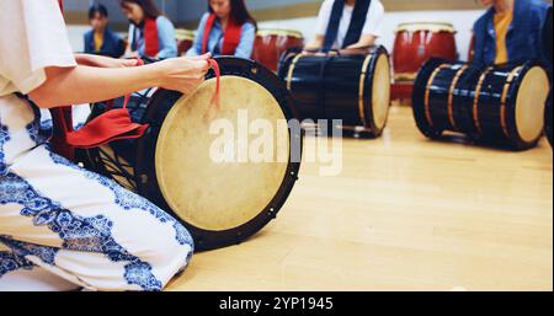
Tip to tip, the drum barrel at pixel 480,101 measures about 55 cm.
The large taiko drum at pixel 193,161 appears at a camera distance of 205 cm.
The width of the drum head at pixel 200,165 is 39 cm.
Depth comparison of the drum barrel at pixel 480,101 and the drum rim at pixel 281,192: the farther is the drum barrel.
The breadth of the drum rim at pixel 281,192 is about 51 cm.
